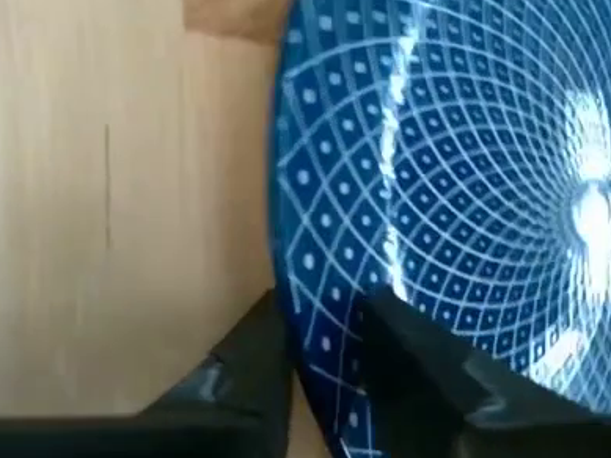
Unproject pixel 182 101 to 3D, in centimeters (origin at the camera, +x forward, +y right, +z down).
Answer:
(9.8, -2.4, -2.5)

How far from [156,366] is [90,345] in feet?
0.041

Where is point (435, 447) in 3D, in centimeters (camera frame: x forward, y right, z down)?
(7.0, 1.8, 3.0)

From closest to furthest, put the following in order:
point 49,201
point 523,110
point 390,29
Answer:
point 49,201
point 390,29
point 523,110

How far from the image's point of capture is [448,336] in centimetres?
8.1

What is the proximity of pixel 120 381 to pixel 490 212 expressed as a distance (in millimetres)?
89

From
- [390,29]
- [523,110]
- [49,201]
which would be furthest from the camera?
[523,110]

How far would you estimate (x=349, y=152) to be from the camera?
0.328 ft

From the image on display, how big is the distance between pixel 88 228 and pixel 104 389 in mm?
29

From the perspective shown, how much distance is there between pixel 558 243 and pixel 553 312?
0.057 feet

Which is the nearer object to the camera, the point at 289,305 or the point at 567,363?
the point at 289,305

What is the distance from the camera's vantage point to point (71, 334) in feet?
0.285

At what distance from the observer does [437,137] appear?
0.117 m

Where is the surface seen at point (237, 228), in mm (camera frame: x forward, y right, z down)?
(102, -14, 0)

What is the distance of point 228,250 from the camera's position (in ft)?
0.331

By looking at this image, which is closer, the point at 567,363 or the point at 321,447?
the point at 321,447

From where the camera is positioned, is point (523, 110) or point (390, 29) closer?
point (390, 29)

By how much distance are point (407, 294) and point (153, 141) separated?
0.060 m

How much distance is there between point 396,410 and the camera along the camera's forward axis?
8.5 cm

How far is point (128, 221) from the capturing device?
92mm

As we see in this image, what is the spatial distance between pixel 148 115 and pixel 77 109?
0.013 metres

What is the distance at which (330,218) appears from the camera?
0.096 metres

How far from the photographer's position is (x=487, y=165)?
0.404 ft
